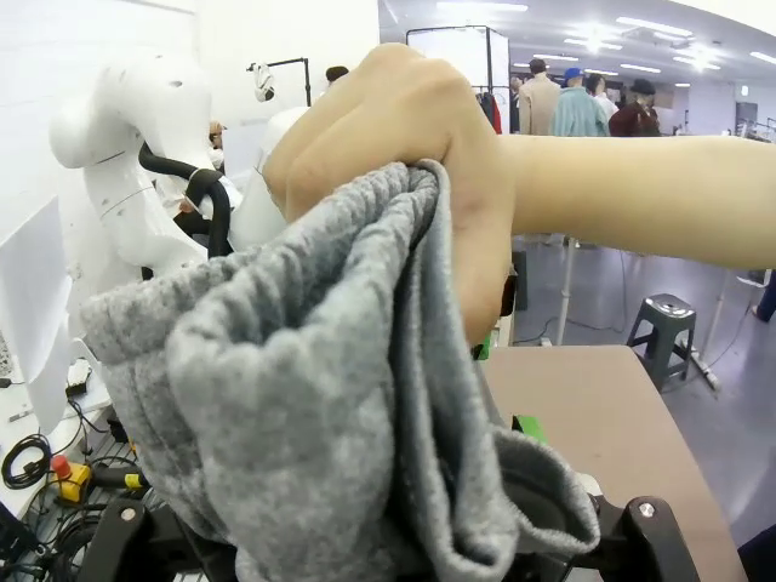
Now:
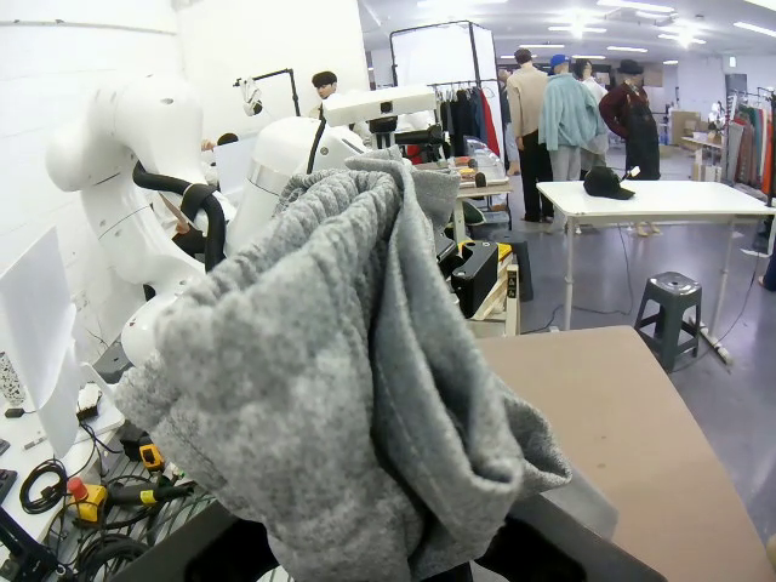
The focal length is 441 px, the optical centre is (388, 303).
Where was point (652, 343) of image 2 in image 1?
[646, 365]
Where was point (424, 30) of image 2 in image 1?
[441, 32]
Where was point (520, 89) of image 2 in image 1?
[532, 98]
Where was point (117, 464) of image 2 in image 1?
[102, 444]
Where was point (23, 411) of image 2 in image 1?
[10, 382]
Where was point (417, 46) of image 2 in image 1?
[433, 46]
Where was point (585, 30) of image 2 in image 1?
[600, 46]
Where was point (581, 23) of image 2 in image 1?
[598, 38]
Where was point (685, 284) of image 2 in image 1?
[680, 307]
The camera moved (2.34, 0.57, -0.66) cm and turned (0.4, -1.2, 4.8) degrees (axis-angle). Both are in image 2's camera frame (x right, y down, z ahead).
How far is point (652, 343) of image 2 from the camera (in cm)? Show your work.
In image 1: (646, 365)
Lens distortion: too large to triangulate
Depth by eye ≈ 206.6 cm
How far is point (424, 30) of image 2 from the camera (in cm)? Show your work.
In image 1: (441, 32)
Lens distortion: too large to triangulate
Depth by eye ≈ 399.3 cm
